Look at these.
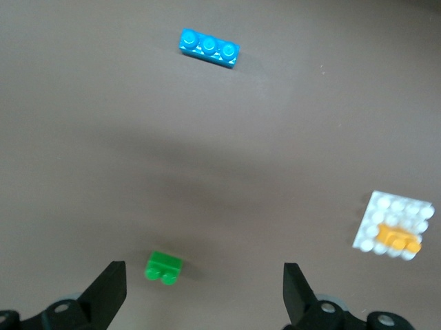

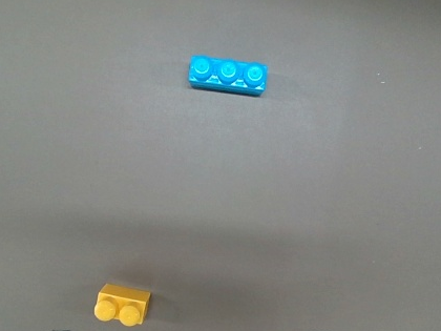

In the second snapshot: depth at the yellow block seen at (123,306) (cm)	50.6
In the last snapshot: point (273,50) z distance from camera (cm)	54.6
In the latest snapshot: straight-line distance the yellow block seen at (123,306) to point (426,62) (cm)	51.1
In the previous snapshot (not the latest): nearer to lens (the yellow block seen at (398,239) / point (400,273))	yellow block seen at (398,239)
